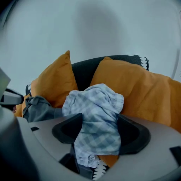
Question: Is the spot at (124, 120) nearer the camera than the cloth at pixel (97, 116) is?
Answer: Yes

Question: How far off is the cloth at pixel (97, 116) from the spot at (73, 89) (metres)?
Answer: Around 0.179 m.

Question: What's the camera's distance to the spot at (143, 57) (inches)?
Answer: That's 6.8 in.

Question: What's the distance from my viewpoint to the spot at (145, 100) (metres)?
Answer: That's 0.062 m.

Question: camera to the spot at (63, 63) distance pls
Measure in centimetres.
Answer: Close to 19.6 cm.

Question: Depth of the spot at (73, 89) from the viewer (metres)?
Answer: The depth is 0.233 m.

